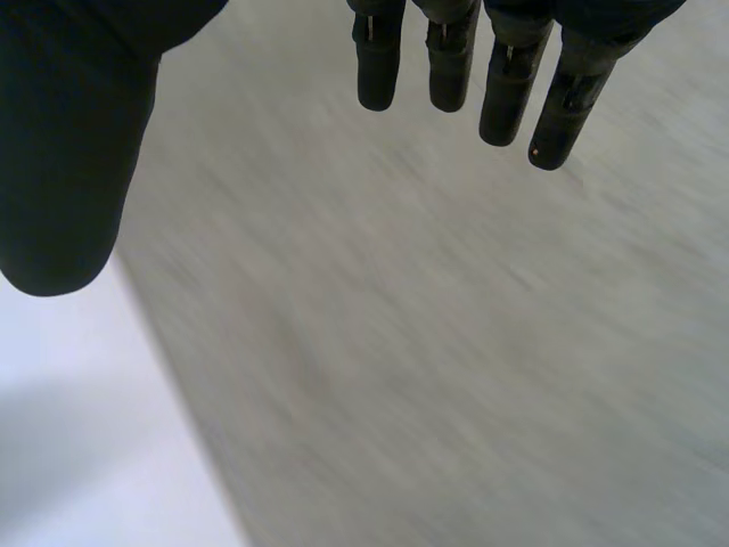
Depth of point (639,349) from the viewer? Answer in a sentence.
Answer: Point (639,349) is at a depth of 54 centimetres.
Depth of point (710,149) from the viewer? Answer in a sentence.
Answer: Point (710,149) is at a depth of 55 centimetres.
Depth of point (614,305) from the viewer? Answer in a sentence.
Answer: Point (614,305) is at a depth of 55 centimetres.
Depth of point (148,354) from the viewer? Answer in a sentence.
Answer: Point (148,354) is at a depth of 55 centimetres.
